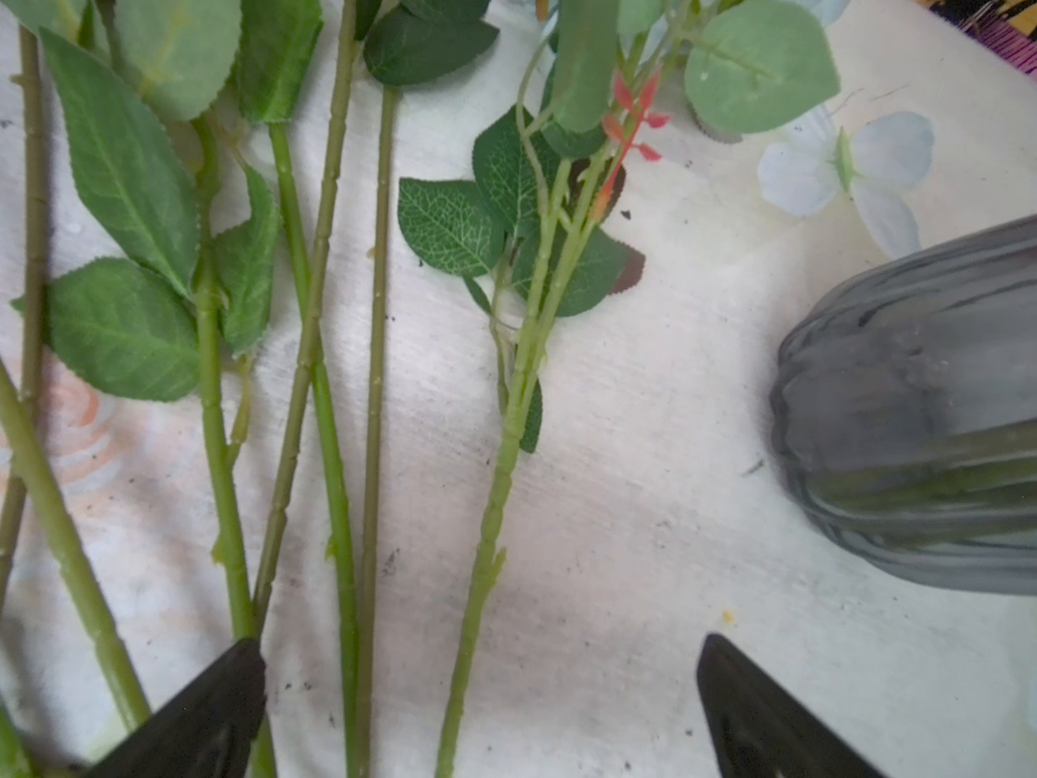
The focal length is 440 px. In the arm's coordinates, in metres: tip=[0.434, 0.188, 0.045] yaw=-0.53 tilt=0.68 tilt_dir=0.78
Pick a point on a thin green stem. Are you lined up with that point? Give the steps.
Thin green stem: at (12, 747)
Spot straight below the gripper: (455, 610)
Error right in the picture ≈ -0.106 m
Error up in the picture ≈ -0.023 m
Picture right, in the arm's axes = (cos(yaw), sin(yaw)) = (cos(-0.53), sin(-0.53)) = (0.863, -0.506)
Picture up, in the arm's axes = (-sin(yaw), cos(yaw)) = (0.506, 0.863)
Move = error right × picture right + error up × picture up = -0.106 × (0.863, -0.506) + (-0.023) × (0.506, 0.863) = (-0.103, 0.034) m
New position = tip + move = (0.434, 0.188) + (-0.103, 0.034) = (0.331, 0.222) m
Distance to move = √((-0.103)² + 0.034²) = 0.108 m
Lined up (within 0.02 m)? 0.108 ≥ 0.02, so no
